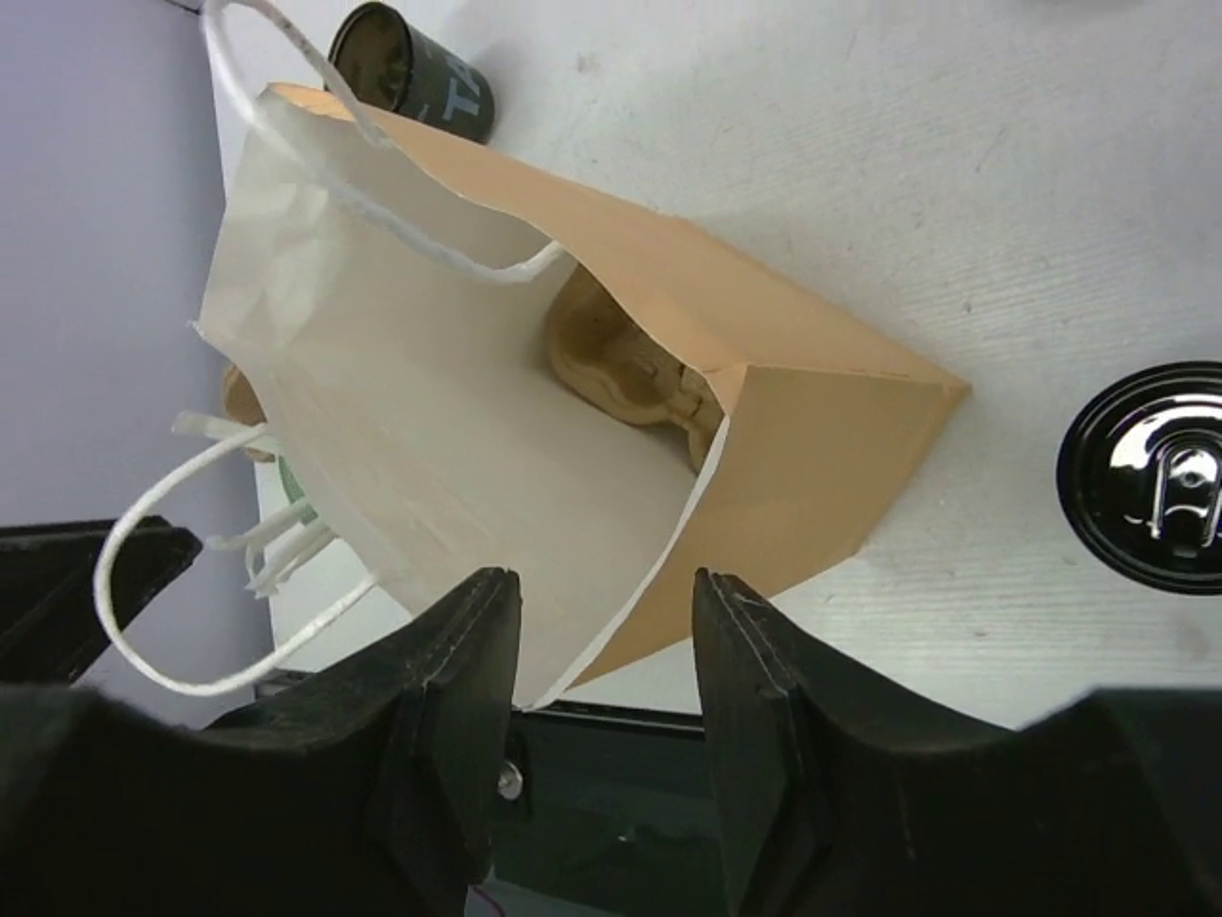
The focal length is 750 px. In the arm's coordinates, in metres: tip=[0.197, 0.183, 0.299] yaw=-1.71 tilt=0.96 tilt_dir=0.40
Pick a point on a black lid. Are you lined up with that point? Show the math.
Black lid: at (1138, 469)
Going straight down, the gripper lands at: (913, 461)
Gap right in the picture ≈ 0.087 m
Gap up in the picture ≈ 0.002 m
Picture right, in the arm's axes = (cos(yaw), sin(yaw)) = (cos(-1.71), sin(-1.71)) = (-0.139, -0.990)
Picture up, in the arm's axes = (-sin(yaw), cos(yaw)) = (0.990, -0.139)
Move = gap right × picture right + gap up × picture up = 0.087 × (-0.139, -0.990) + 0.002 × (0.990, -0.139) = (-0.010, -0.086) m
Goal = tip + move = (0.197, 0.183) + (-0.010, -0.086) = (0.187, 0.097) m
Distance to move = √((-0.010)² + (-0.086)²) = 0.087 m
Lined up (within 0.02 m)? 0.087 ≥ 0.02, so no
